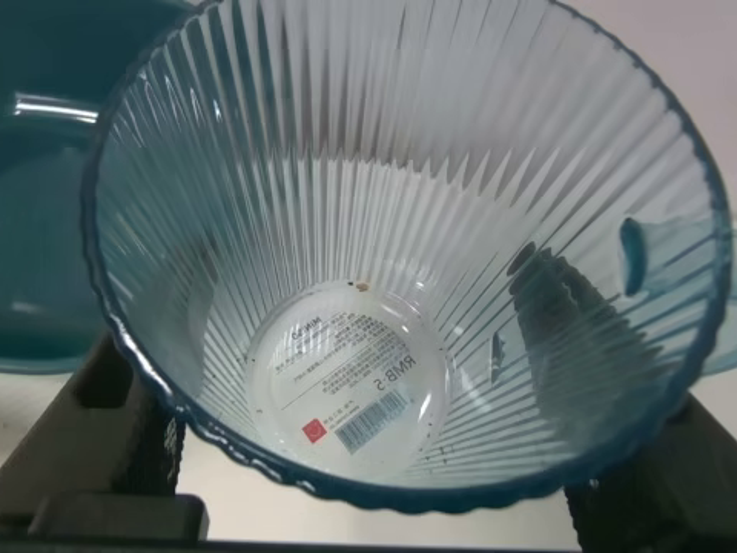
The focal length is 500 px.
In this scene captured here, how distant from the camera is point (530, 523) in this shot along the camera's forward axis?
0.282 metres

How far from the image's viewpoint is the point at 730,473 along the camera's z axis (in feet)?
0.249

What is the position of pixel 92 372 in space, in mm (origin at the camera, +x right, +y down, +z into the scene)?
(-46, 16, 79)

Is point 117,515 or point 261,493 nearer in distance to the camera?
point 117,515

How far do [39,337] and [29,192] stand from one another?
0.094m

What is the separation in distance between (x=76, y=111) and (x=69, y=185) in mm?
51

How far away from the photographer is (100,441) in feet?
0.227

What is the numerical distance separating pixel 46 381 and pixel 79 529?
0.224 metres

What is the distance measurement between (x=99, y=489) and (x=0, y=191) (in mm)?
288

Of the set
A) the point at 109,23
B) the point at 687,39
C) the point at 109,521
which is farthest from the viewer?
the point at 687,39

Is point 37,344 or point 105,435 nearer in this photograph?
point 105,435

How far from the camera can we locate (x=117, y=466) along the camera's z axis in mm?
67

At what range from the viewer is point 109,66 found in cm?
28.6

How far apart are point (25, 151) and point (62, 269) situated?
84mm

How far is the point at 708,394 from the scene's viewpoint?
1.166ft

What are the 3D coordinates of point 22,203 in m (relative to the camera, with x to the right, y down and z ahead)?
(-0.204, -0.043, 0.274)

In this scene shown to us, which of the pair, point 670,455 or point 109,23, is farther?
point 109,23

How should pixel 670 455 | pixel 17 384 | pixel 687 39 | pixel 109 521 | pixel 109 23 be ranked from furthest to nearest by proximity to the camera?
pixel 687 39
pixel 109 23
pixel 17 384
pixel 670 455
pixel 109 521

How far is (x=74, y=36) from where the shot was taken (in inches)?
10.66

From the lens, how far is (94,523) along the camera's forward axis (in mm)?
58

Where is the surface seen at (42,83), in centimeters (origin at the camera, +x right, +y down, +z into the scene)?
(-20.2, -11.9, 28.9)

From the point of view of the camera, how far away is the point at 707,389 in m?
0.357

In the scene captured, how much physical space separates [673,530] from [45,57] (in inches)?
13.87
